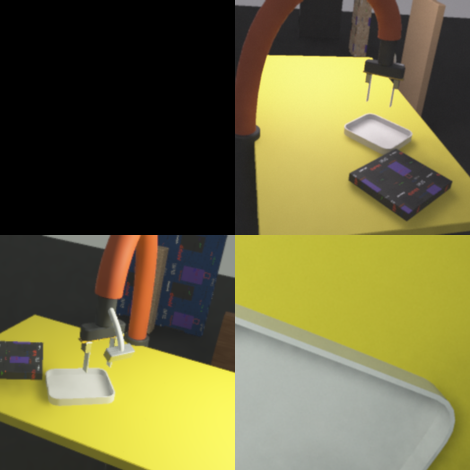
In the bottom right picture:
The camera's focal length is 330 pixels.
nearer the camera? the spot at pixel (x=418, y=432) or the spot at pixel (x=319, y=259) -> spot at pixel (x=319, y=259)
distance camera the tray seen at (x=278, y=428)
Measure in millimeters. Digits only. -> 191
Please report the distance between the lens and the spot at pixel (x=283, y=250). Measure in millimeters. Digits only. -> 157
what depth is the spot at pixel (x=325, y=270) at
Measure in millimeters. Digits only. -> 165
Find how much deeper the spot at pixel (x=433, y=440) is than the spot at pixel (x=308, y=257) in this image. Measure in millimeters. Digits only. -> 48
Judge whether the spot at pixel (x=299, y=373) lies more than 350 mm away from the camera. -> no
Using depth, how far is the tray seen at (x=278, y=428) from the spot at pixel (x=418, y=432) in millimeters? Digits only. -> 92
